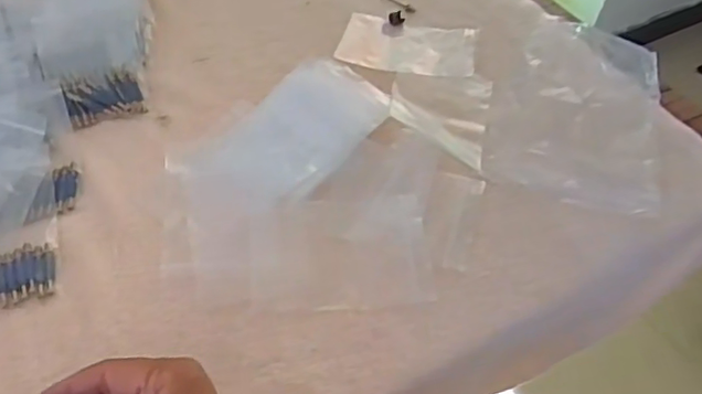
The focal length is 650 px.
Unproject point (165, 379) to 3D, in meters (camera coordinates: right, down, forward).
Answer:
(-0.093, 0.091, 0.323)

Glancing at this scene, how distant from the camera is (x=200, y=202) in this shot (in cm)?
46.3

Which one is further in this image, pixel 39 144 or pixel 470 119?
pixel 470 119

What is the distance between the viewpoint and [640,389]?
1177mm

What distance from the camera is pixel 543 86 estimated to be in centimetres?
54.4

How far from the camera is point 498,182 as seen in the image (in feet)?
1.63

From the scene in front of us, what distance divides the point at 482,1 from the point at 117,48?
35.2cm

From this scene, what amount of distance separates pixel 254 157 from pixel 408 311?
0.523 feet

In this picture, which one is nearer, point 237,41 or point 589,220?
point 589,220

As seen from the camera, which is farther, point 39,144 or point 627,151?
point 627,151

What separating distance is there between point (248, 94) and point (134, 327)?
0.712 feet

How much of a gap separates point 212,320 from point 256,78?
0.744 feet

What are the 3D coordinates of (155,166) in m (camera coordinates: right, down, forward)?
(-0.148, -0.023, 0.482)

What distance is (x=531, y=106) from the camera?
1.760 feet

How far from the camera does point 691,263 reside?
0.52 metres

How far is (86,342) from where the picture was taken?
0.40 metres

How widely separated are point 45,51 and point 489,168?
1.223 ft

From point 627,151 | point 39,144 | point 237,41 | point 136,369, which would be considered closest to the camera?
point 136,369

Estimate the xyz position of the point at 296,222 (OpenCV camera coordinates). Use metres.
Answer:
(-0.039, 0.018, 0.459)

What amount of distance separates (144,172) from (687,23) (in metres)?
1.85

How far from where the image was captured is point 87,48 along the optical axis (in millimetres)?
537

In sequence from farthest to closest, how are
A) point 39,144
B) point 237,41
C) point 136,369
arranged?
point 237,41 → point 39,144 → point 136,369

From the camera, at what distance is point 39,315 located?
406 millimetres
